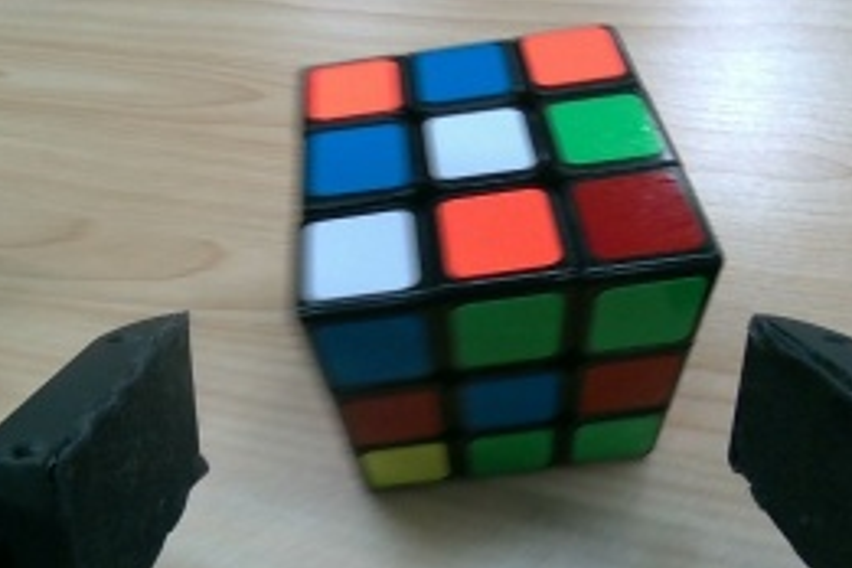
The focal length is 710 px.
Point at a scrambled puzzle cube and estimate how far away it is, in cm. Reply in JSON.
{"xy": [501, 252], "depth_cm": 9.3}
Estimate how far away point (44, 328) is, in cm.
16.9
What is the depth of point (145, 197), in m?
0.194
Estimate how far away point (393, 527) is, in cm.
13.1
